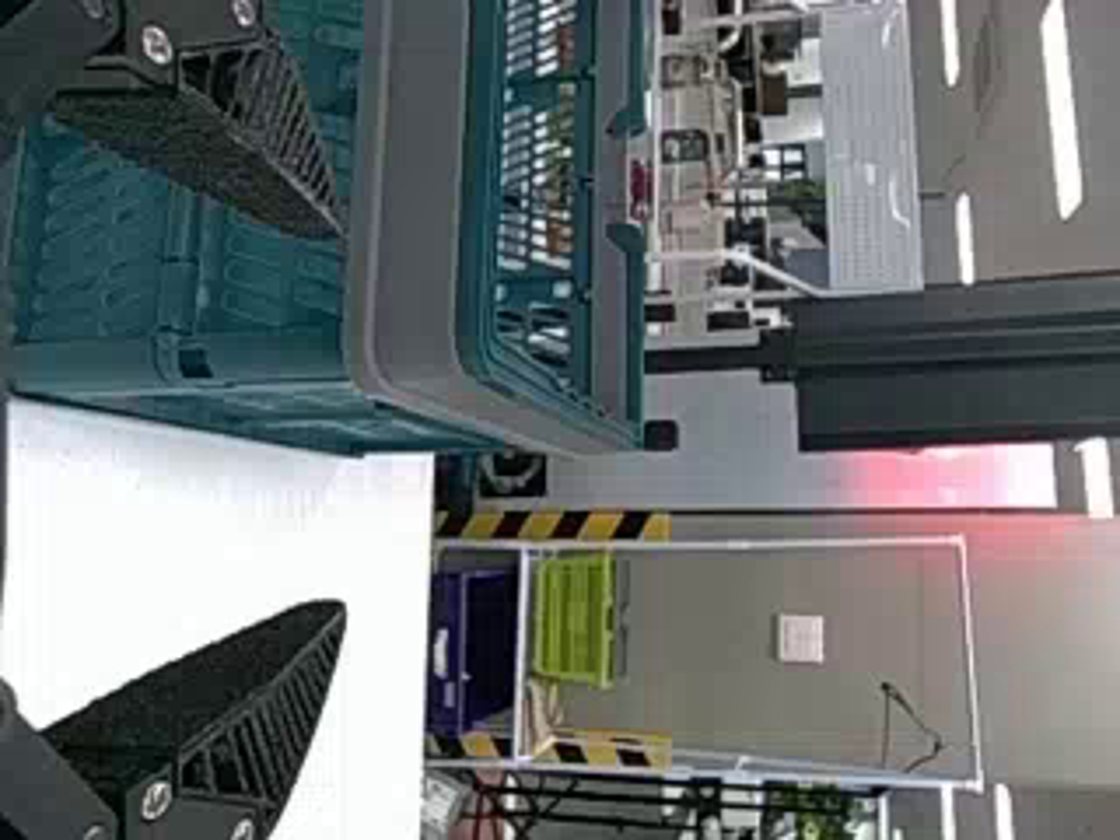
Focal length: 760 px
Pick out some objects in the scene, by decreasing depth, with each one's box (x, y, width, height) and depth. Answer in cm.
purple plastic crate: [427, 570, 91, 165], 197.9 cm
lime green crate: [532, 550, 91, 140], 195.4 cm
teal plastic crate: [7, 0, 637, 455], 33.1 cm

